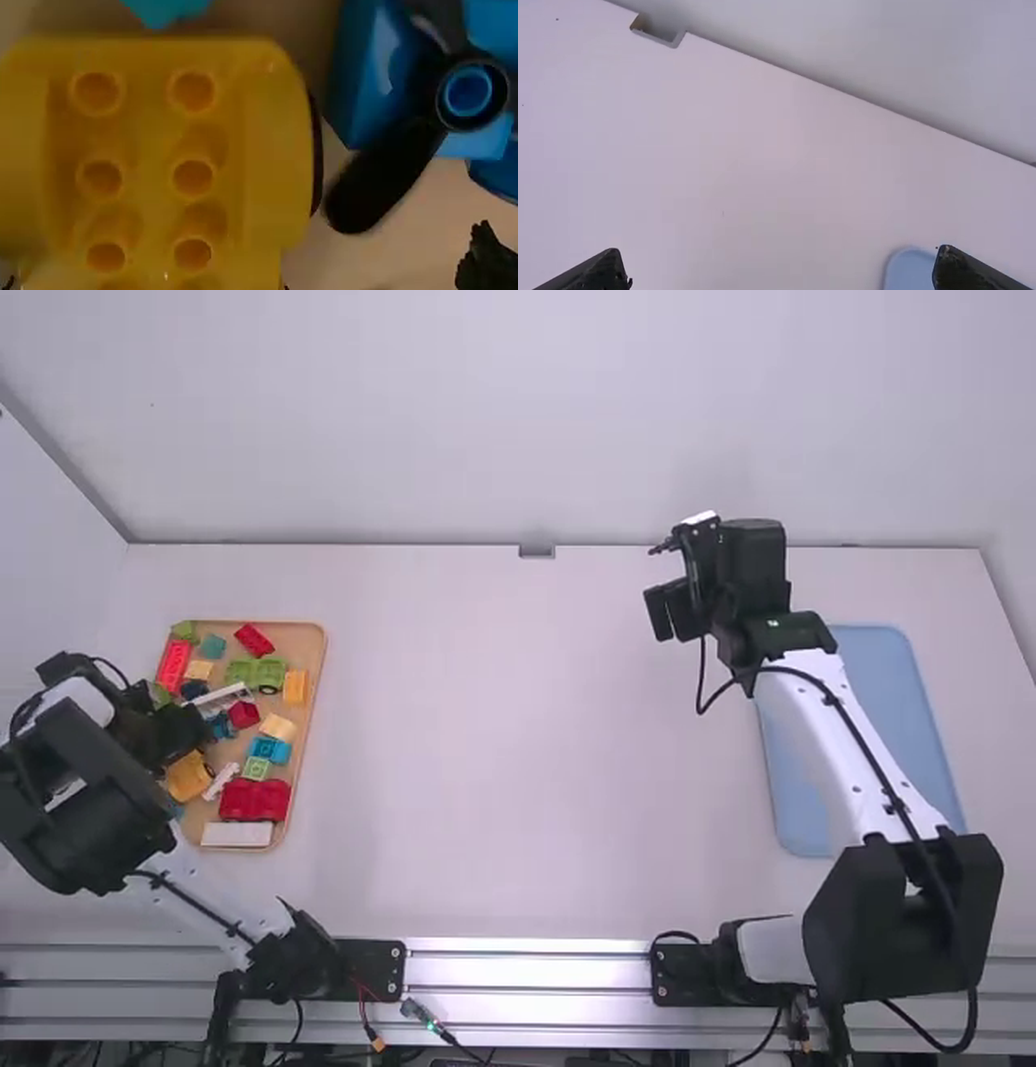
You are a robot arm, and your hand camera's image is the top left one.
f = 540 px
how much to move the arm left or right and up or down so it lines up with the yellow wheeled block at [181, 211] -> Left: 7 mm and up: 14 mm
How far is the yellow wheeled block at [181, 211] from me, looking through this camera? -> 89 mm
